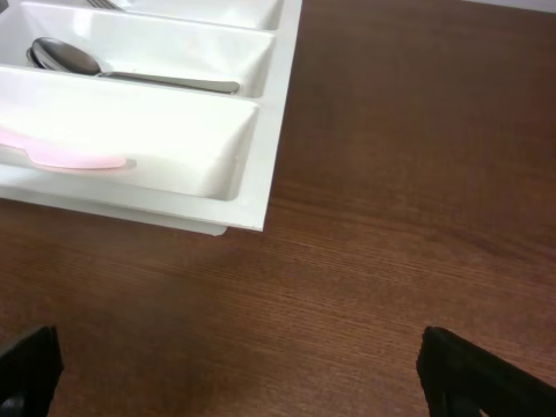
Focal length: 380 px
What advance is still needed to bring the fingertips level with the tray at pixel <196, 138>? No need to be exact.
About 219 millimeters.
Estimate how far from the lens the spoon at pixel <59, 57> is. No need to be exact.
Approximately 332 millimeters.
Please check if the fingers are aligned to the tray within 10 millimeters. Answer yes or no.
No.
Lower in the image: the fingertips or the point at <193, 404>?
The point at <193, 404> is lower in the image.
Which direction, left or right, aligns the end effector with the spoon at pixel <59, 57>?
Easy: left.
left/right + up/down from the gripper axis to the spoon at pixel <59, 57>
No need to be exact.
Shift 158 millimeters to the left and 55 millimeters up.
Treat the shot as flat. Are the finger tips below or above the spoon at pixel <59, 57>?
The finger tips appear below the spoon at pixel <59, 57> in the shot.
